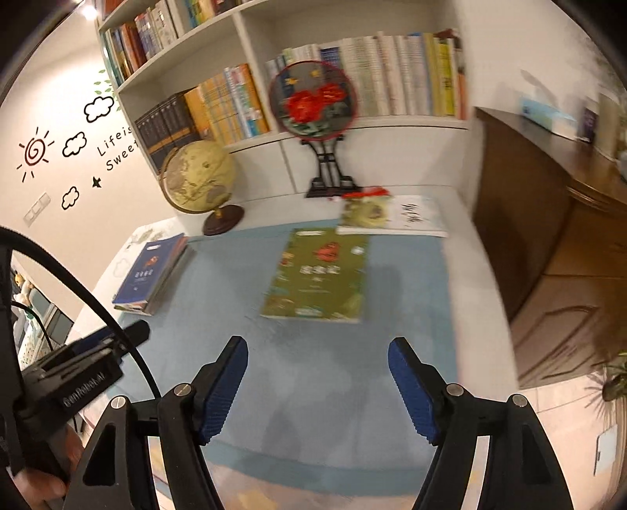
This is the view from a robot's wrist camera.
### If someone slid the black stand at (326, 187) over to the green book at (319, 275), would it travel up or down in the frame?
Down.

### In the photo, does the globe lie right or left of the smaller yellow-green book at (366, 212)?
Left.

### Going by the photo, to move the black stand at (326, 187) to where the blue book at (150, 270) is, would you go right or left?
Left.

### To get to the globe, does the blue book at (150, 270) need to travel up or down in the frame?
Up.

